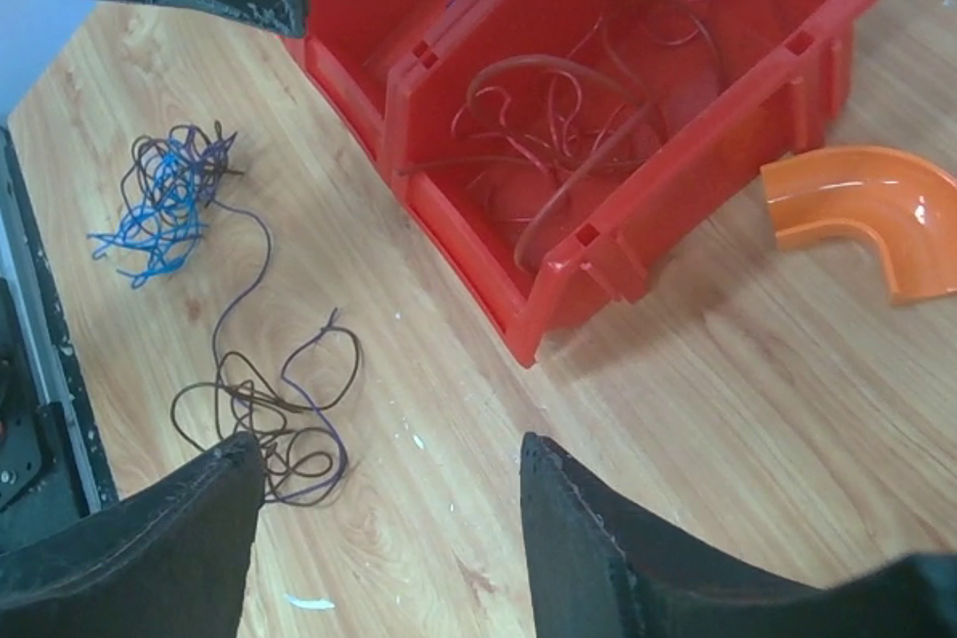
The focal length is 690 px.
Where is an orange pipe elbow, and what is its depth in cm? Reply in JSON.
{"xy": [869, 195], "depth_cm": 25.9}
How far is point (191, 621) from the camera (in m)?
0.103
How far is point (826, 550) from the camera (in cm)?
25.6
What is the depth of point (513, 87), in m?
0.322
